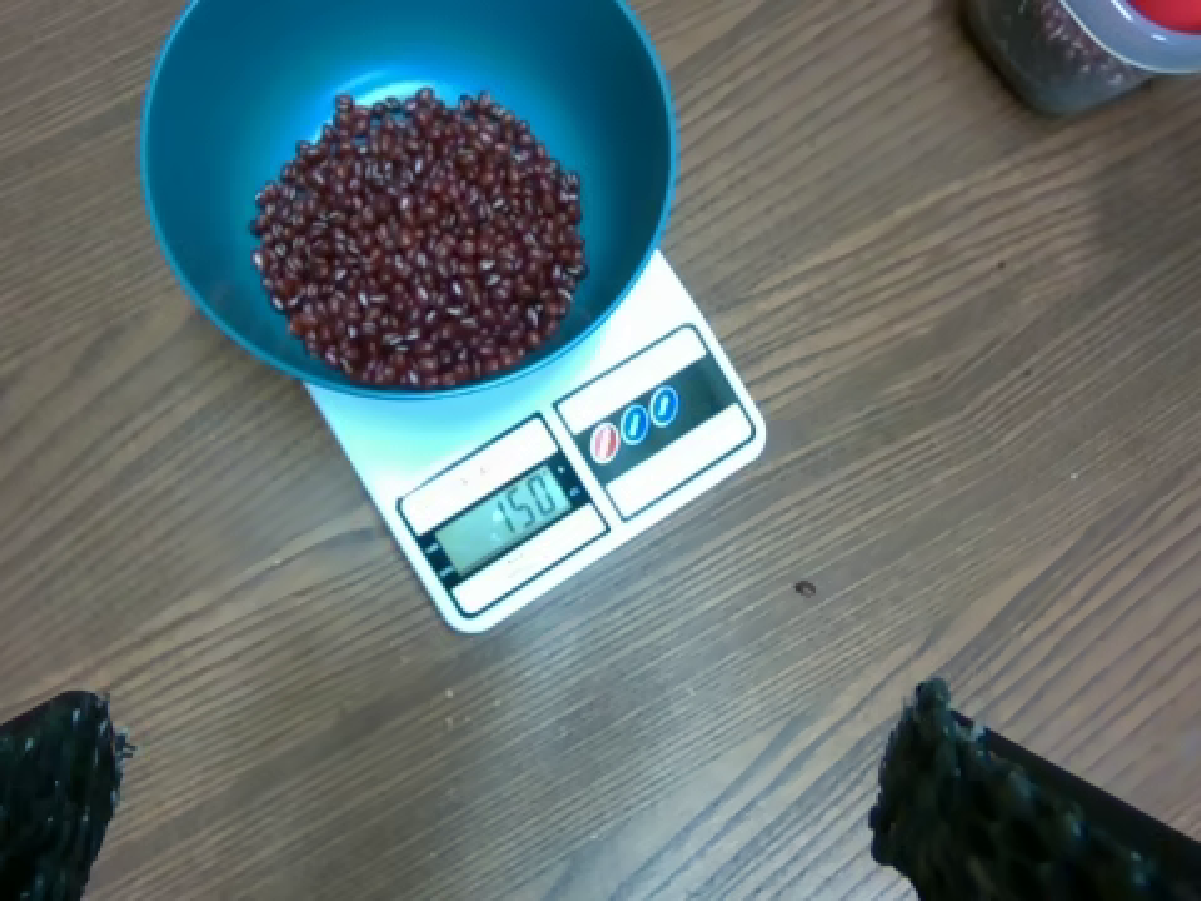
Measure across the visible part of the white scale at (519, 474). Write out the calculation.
Real size ≈ 15.0 cm
Edges: (386, 517), (707, 328)
Size in the image = √((707 − 386)² + (517 − 328)²) = 373 px
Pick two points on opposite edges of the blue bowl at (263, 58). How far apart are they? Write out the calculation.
Real size ≈ 16.3 cm
Edges: (146, 198), (669, 198)
Size in the image = 669 − 146 = 523 px
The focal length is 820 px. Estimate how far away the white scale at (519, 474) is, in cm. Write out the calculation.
Distance = focal length × real size / size in the image = 820 × 15.0 / 373 = 33.0 cm
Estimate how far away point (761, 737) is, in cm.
33.1
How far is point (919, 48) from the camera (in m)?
0.38
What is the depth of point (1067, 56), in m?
0.34
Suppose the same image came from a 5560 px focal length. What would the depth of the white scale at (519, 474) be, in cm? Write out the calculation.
Distance = focal length × real size / size in the image = 5560 × 15.0 / 373 = 223.6 cm
